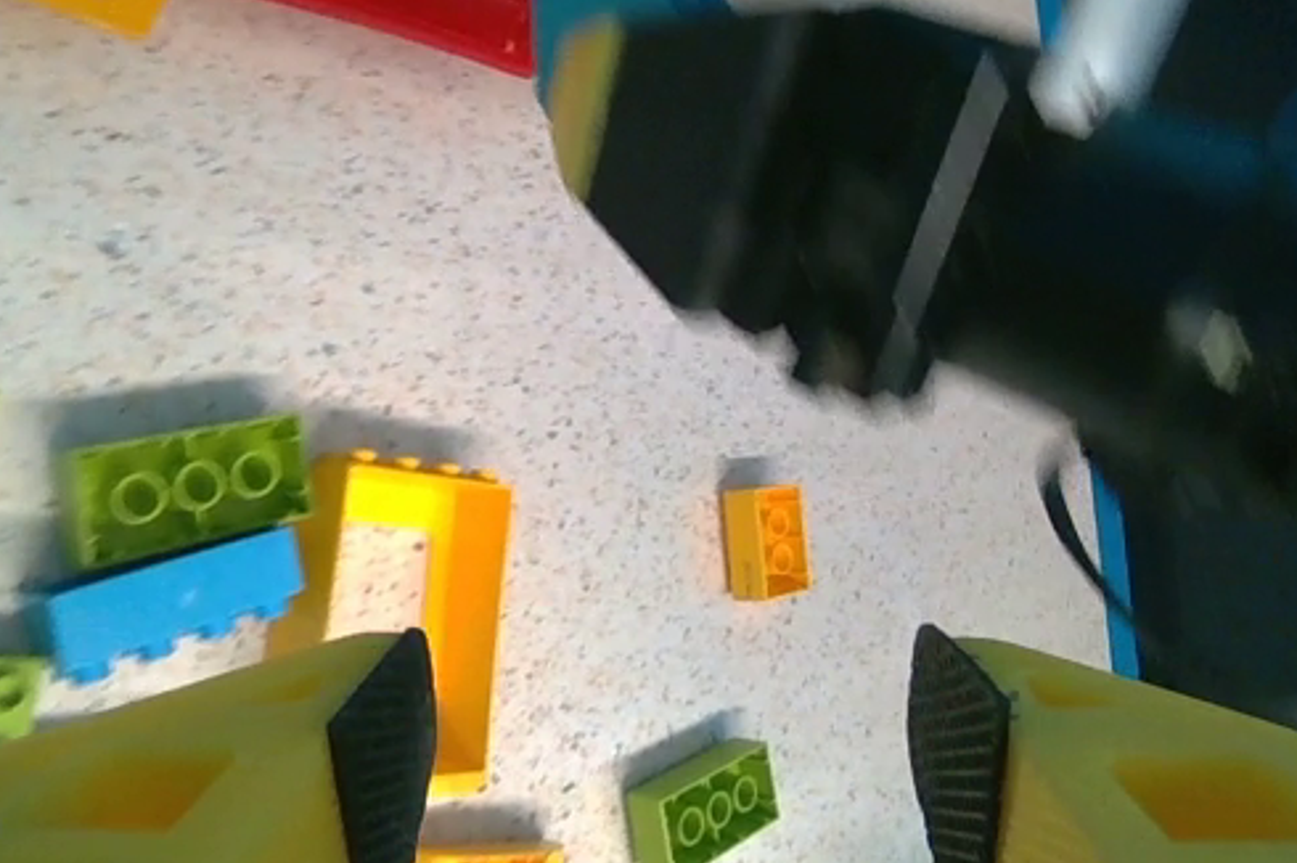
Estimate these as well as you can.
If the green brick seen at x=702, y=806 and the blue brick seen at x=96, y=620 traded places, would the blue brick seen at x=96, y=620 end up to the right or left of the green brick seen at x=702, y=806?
right
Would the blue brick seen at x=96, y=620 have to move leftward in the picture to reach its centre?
no
